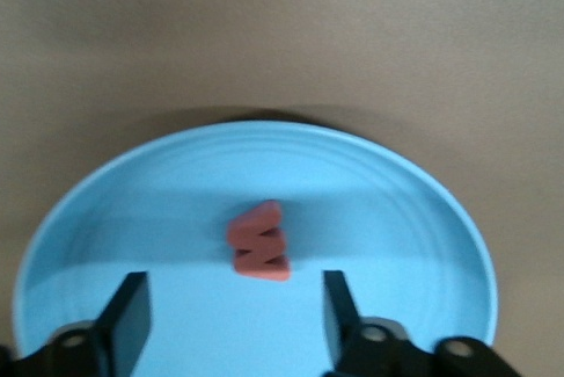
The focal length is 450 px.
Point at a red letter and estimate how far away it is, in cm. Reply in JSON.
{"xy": [259, 240], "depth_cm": 18.4}
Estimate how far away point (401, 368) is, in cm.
10.5
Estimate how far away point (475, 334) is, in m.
0.191
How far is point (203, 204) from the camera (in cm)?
18.5
